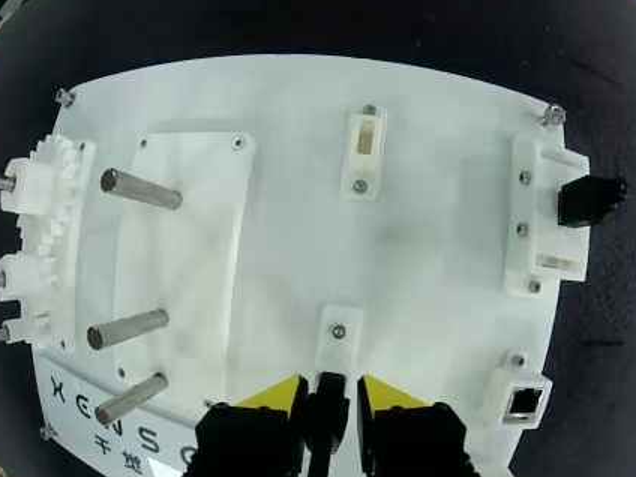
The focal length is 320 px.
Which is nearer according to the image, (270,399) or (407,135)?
(270,399)

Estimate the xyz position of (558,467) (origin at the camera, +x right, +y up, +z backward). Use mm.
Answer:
(139, -133, -108)

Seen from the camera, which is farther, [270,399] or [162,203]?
[162,203]

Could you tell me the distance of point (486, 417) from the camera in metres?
0.106

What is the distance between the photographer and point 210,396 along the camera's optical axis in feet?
0.392

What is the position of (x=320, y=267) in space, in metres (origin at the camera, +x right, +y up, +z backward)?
(0.001, -0.011, -0.123)

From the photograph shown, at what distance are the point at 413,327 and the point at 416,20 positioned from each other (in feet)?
0.504

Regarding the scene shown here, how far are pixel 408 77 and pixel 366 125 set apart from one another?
3.9 centimetres

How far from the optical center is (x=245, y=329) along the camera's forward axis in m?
0.125

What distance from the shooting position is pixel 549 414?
0.113m

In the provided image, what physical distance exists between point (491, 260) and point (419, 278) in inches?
1.24

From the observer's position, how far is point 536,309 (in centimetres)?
10.9

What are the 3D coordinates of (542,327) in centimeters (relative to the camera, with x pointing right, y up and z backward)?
(9.6, -3.7, -10.8)

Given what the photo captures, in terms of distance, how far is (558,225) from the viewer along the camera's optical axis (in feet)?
0.300

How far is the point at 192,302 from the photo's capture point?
122 millimetres

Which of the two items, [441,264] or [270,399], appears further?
[441,264]

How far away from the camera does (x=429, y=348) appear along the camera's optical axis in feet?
0.378

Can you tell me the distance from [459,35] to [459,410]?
0.605 feet

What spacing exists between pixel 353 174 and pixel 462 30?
0.108 metres

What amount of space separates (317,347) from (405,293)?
0.040 metres

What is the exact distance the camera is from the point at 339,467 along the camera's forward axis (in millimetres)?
116
